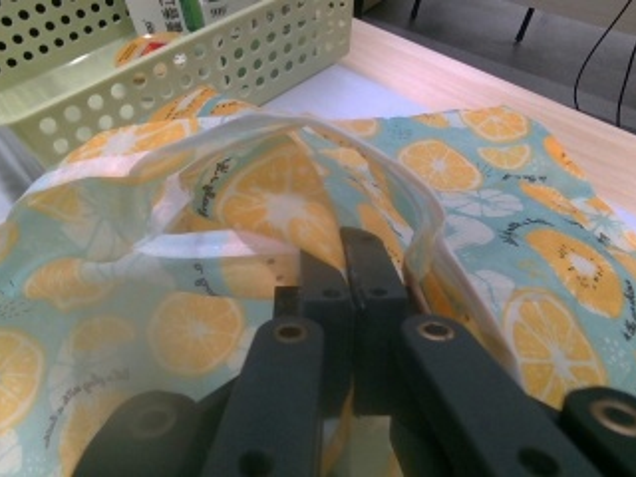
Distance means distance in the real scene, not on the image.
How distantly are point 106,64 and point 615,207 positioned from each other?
1.412ft

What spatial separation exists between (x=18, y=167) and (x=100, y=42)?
163mm

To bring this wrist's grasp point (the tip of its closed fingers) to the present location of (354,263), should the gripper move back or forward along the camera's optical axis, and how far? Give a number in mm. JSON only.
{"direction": "back", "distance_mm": 21}

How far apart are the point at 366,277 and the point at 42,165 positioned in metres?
0.249

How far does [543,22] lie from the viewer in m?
1.646

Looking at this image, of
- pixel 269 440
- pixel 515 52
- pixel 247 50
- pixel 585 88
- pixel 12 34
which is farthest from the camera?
pixel 515 52

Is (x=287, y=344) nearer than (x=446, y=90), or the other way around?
(x=287, y=344)

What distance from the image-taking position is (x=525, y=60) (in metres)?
1.513

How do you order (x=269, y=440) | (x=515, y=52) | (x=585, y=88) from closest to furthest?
1. (x=269, y=440)
2. (x=585, y=88)
3. (x=515, y=52)

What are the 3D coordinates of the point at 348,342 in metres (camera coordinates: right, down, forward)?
(0.006, 0.019, 0.081)

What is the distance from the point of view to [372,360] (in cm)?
8.0

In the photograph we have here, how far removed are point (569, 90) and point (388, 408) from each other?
1.610m

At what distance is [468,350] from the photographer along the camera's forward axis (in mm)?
66

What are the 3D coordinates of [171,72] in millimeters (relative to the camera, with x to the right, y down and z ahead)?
(-94, -107, 274)

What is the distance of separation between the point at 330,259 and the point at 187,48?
9.12 inches

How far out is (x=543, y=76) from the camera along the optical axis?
1.448 metres

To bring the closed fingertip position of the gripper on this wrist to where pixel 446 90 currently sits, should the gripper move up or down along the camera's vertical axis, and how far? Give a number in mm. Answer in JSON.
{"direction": "up", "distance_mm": 135}

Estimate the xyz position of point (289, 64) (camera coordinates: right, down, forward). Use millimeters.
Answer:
(-24, -141, 348)

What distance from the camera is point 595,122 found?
0.353 metres

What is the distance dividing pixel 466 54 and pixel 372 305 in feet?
5.589

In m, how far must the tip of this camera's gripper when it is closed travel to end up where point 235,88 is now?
0.248

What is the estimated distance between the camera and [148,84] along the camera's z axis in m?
0.267

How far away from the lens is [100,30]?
1.319 feet

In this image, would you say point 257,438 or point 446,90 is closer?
point 257,438

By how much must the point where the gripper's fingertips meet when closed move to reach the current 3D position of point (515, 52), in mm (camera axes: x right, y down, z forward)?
(691, -662, 1431)

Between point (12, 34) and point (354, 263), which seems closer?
point (354, 263)

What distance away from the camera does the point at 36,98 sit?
37.0 centimetres
